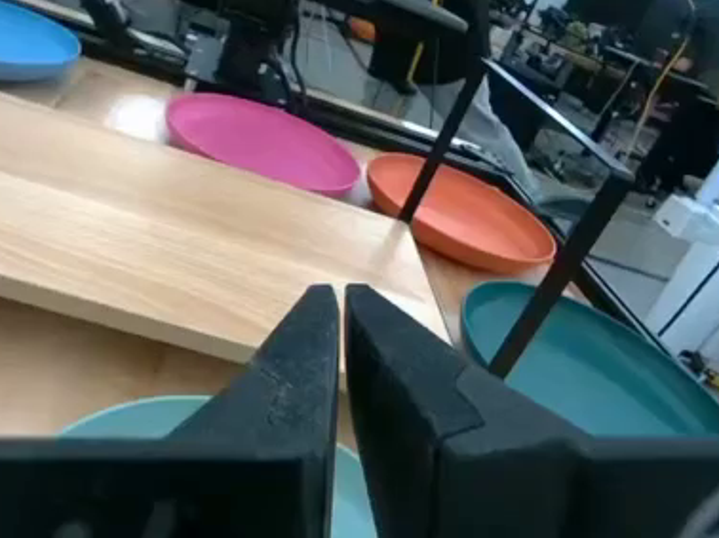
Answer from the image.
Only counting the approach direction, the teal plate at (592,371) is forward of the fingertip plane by 29.5 cm.
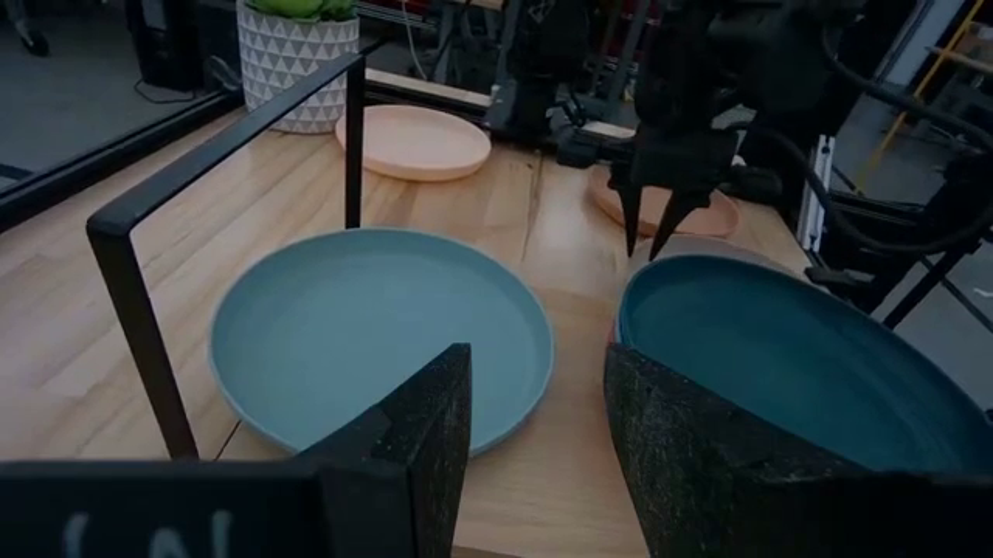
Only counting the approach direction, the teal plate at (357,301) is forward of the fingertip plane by 19.2 cm.
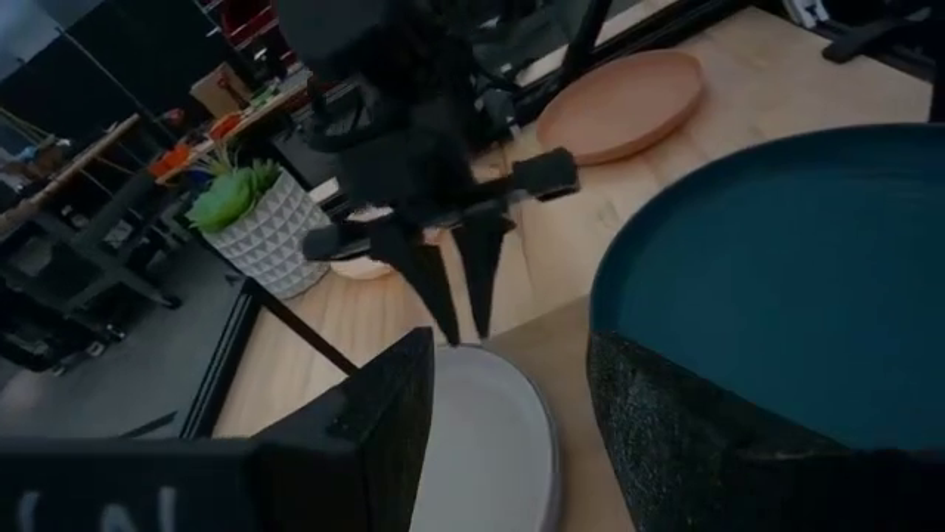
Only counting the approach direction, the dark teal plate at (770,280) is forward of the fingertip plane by 12.3 cm.
